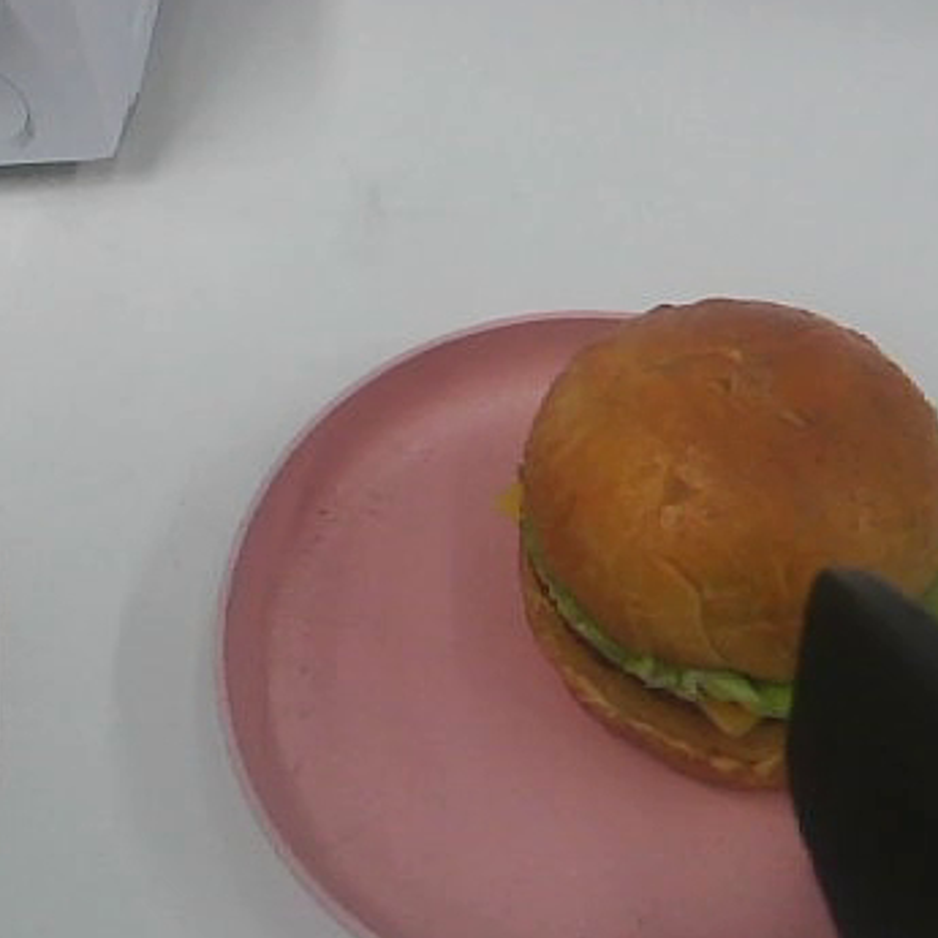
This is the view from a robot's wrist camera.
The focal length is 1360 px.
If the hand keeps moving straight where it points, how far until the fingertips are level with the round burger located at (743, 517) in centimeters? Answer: ~16.6 cm
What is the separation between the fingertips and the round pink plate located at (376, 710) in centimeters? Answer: ~26.5 cm
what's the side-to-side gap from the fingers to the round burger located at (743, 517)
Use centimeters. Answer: right: 8.0 cm
